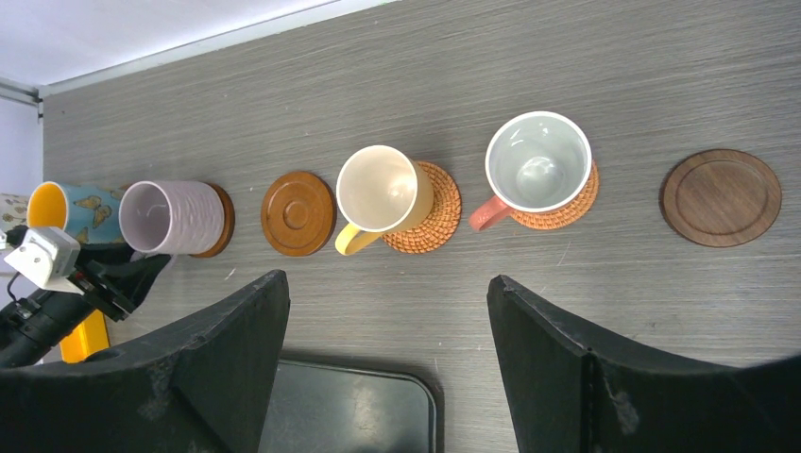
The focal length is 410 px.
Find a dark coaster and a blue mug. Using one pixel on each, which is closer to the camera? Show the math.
Dark coaster: pixel (722, 189), depth ≈ 37.0 cm
Blue mug: pixel (76, 208), depth ≈ 52.4 cm
Compare the depths: 37.0 < 52.4
Closer to the camera: dark coaster
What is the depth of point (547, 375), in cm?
9.2
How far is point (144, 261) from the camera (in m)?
0.513
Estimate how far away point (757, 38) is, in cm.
37.0
